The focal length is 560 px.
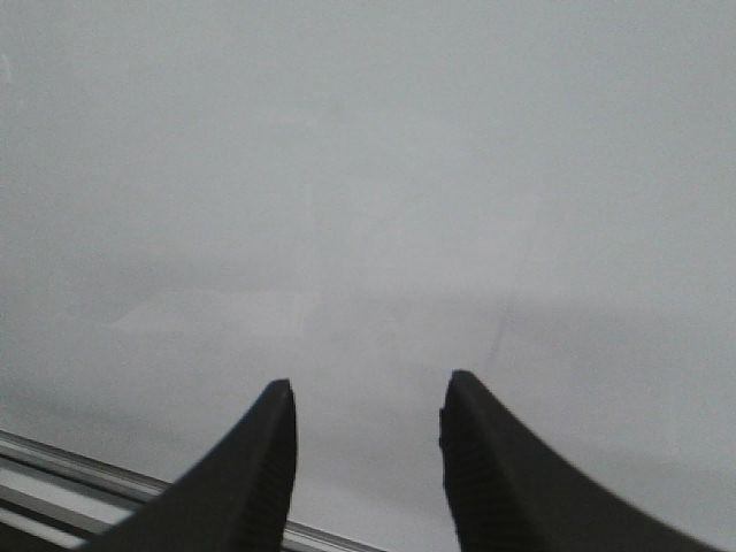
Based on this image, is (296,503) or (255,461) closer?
(255,461)

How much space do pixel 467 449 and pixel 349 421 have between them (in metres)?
0.193

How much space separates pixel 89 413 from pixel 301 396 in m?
0.160

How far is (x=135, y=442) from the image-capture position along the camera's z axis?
35.1 cm

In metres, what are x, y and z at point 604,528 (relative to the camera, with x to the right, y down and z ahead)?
(0.026, 0.030, 0.065)

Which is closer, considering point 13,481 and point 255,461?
point 255,461

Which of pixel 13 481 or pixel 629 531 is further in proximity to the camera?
pixel 13 481

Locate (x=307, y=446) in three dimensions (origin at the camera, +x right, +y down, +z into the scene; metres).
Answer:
(-0.034, 0.096, 0.298)

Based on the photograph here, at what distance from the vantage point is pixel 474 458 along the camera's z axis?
93mm

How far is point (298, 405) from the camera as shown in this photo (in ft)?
0.952

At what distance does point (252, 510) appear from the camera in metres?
0.077

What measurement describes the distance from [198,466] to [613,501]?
5.6 cm

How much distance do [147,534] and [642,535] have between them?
0.182ft

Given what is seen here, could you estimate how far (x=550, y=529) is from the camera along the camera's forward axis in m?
0.064

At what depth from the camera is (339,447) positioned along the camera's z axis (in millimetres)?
290

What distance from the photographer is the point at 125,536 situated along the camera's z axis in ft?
0.210

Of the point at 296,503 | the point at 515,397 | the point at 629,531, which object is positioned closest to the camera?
the point at 629,531

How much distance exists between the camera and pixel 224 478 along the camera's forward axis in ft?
0.253

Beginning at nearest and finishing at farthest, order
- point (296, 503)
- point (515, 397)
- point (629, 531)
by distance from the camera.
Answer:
point (629, 531) < point (515, 397) < point (296, 503)

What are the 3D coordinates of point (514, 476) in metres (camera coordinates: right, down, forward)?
(0.019, 0.029, 0.077)

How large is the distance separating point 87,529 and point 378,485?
8.15 inches

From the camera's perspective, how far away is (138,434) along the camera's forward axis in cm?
34.7
